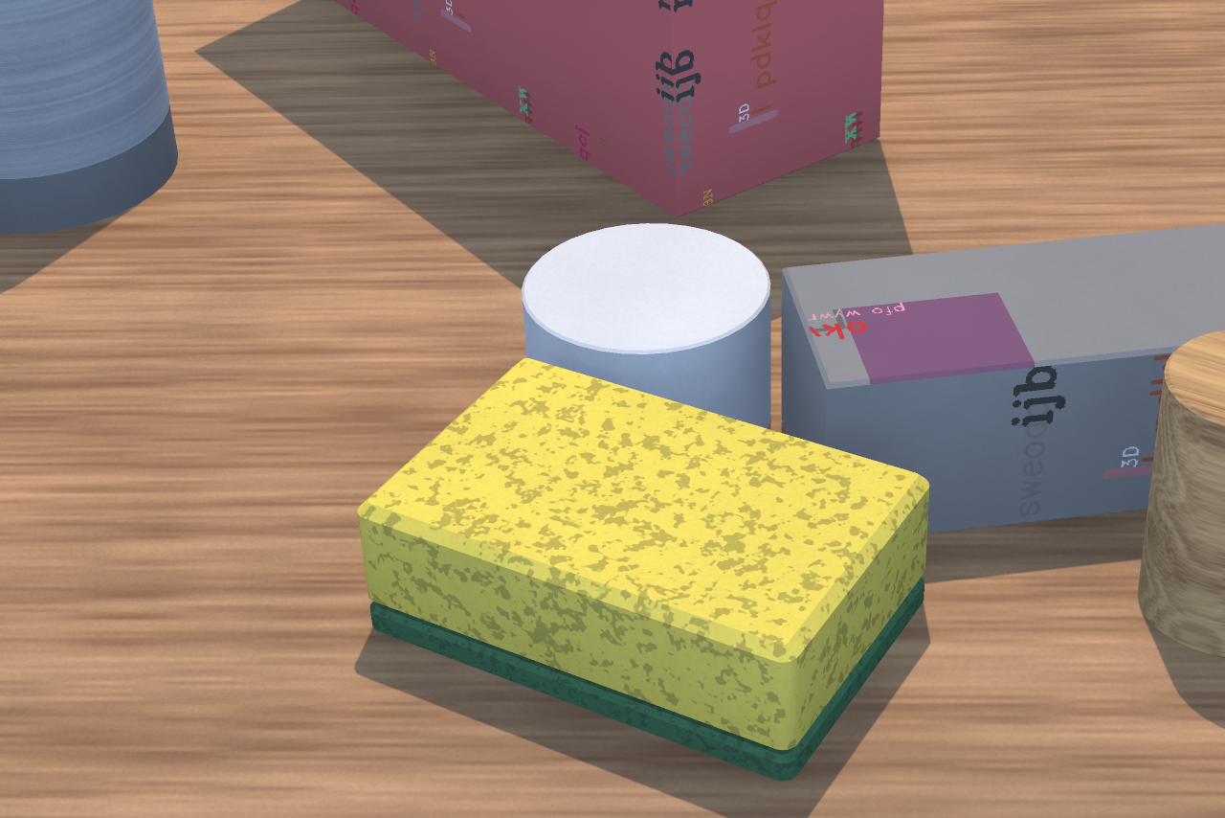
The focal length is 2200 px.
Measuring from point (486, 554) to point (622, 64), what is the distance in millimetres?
179

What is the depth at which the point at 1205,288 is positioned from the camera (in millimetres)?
420

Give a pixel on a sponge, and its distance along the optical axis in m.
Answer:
[650, 562], 0.371 m

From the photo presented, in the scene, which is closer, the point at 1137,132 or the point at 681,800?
the point at 681,800

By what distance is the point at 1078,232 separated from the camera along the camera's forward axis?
51.3 centimetres

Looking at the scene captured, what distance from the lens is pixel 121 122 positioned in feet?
1.735

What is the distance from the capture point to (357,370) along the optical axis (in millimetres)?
477

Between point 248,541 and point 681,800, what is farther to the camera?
point 248,541

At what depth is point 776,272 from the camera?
503mm

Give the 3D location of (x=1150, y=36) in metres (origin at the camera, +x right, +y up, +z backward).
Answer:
(0.146, 0.101, -0.597)

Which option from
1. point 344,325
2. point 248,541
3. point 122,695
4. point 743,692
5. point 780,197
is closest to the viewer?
point 743,692

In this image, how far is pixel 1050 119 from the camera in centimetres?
56.0

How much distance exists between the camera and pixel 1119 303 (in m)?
0.417

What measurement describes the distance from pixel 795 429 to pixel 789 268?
0.032 m

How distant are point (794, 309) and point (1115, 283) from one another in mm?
62

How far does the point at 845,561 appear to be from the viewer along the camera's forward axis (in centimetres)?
36.9

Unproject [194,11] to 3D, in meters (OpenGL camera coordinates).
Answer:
(-0.121, 0.115, -0.637)

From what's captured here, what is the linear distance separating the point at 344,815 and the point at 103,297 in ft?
0.603
